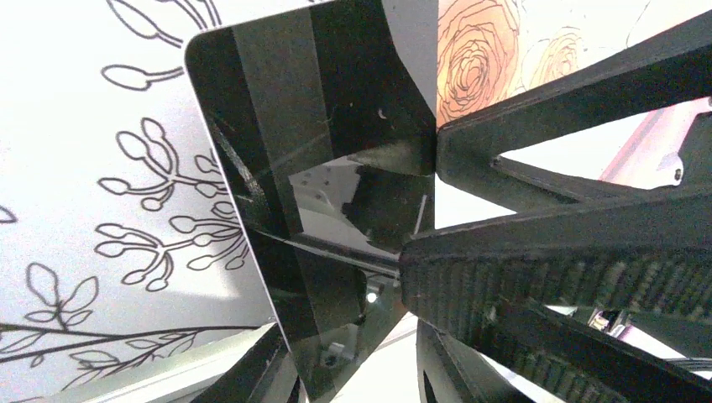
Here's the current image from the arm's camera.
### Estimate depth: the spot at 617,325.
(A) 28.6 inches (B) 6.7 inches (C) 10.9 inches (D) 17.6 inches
C

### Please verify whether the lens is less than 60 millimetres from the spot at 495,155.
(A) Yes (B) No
B

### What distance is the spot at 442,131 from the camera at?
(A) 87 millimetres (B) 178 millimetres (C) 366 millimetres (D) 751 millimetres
A

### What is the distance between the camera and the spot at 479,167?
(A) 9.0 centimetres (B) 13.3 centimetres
A

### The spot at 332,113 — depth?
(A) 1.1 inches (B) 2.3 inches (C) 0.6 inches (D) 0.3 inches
B

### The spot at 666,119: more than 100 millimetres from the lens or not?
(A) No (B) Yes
B

